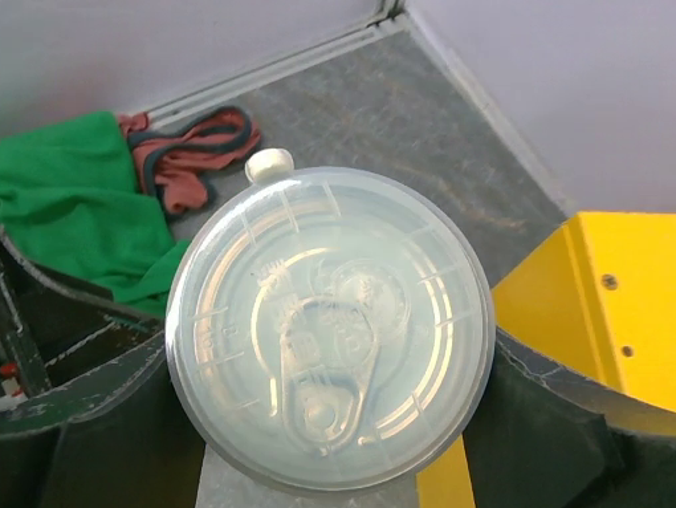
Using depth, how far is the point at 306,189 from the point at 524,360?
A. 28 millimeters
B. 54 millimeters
B.
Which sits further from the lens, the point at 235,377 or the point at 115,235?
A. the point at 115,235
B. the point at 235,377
A.
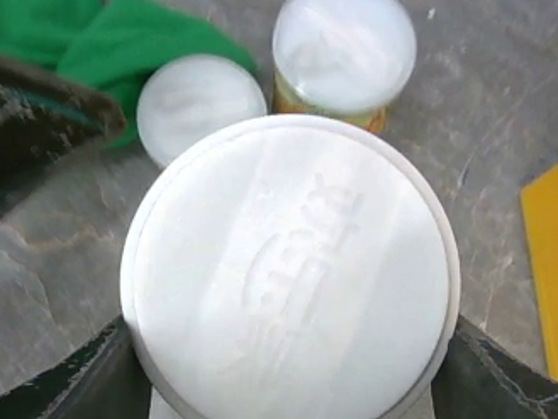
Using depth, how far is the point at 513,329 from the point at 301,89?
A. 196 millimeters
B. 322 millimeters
A.
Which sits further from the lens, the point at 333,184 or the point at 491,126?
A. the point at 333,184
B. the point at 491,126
B.
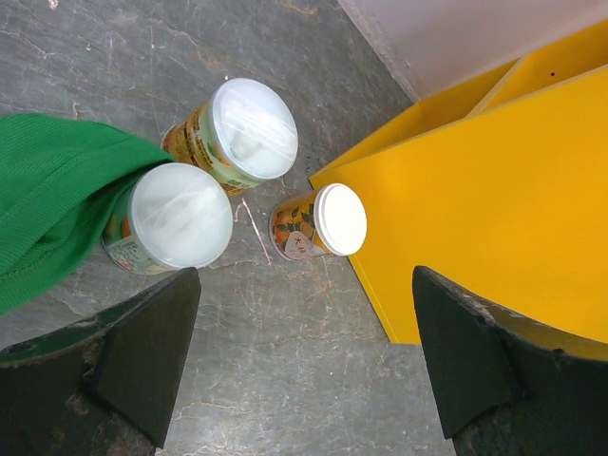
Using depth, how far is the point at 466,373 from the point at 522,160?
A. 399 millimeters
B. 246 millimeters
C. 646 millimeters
B.
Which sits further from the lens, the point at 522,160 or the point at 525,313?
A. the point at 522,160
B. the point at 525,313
B.
